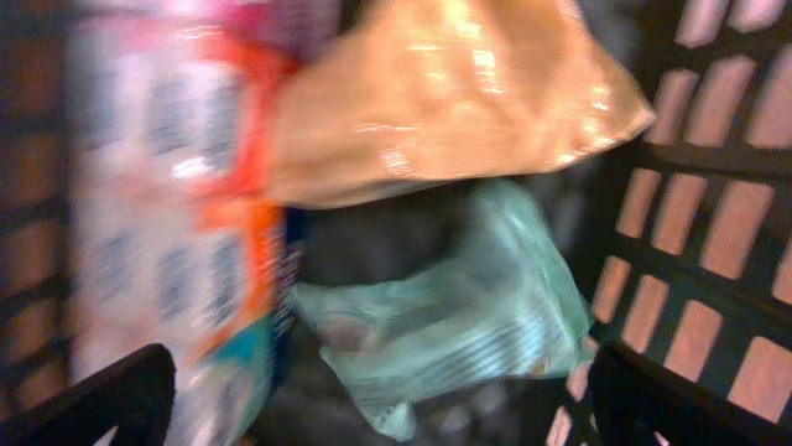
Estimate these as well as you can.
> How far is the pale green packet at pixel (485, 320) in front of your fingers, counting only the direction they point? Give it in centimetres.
approx. 5.7cm
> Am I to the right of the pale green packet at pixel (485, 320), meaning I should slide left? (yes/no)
no
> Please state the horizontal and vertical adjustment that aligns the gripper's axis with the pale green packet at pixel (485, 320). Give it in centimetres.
right 3.6cm and down 3.3cm
